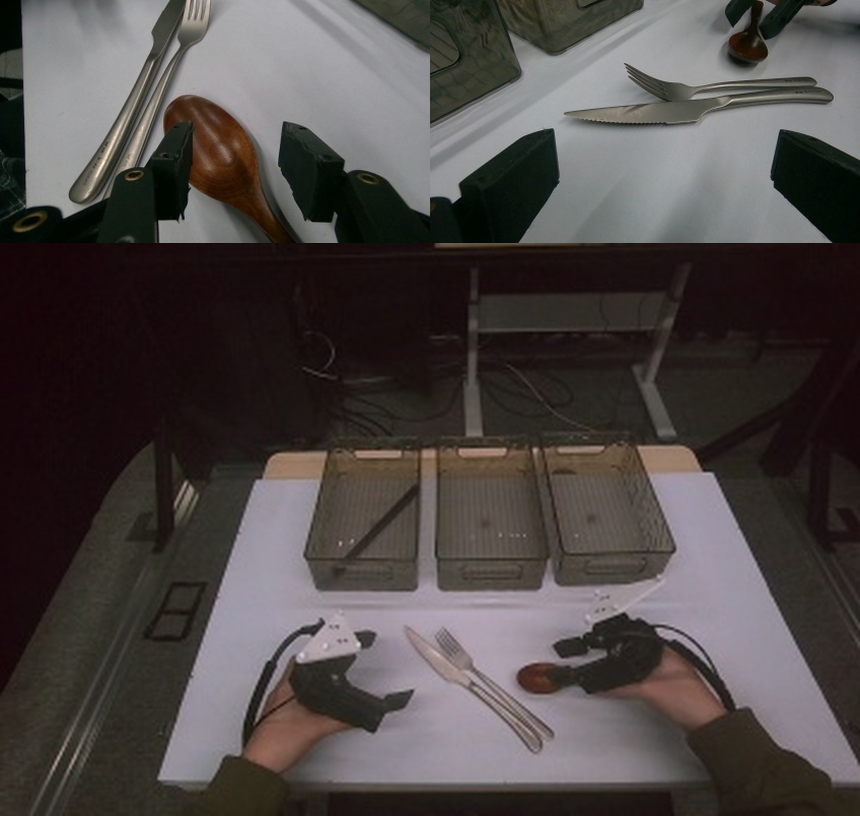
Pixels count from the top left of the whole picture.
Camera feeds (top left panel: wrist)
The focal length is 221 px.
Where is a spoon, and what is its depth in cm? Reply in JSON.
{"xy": [223, 156], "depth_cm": 9.8}
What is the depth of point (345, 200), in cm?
6.4
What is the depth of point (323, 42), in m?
0.15
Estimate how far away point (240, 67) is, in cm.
15.2
